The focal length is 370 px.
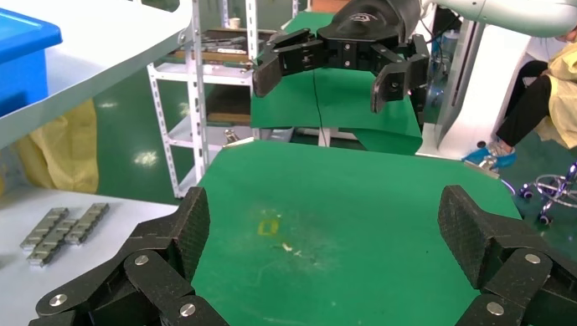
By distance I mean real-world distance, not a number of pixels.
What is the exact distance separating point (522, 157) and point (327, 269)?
8.122 feet

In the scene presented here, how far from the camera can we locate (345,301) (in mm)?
485

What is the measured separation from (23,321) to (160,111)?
49.40 inches

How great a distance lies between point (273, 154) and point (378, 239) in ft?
1.02

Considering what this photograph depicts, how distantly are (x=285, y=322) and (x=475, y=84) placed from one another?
1720 millimetres

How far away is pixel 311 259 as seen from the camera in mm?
545

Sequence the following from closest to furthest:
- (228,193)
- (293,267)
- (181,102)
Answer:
1. (293,267)
2. (228,193)
3. (181,102)

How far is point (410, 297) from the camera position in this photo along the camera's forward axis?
1.622 ft

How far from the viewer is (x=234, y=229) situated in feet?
1.95

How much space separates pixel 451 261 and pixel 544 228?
171.2 cm

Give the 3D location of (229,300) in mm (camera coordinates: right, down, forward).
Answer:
(-79, 183, 480)

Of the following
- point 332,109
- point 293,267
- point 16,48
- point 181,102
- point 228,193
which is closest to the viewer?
point 16,48

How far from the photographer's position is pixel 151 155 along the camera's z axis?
223.0 cm

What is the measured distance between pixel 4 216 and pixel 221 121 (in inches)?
55.10

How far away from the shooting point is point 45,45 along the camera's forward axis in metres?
0.31

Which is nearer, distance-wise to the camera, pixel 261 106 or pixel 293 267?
pixel 293 267

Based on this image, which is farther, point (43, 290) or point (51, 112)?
point (43, 290)

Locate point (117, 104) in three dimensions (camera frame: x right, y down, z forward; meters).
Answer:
(-1.302, -0.449, 2.814)

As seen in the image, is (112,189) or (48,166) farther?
(112,189)

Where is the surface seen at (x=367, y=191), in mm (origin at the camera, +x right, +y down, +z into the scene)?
(152, 54, 699)

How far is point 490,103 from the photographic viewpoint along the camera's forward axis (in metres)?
1.80

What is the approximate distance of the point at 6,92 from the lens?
0.31m

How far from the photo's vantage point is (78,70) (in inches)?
16.52
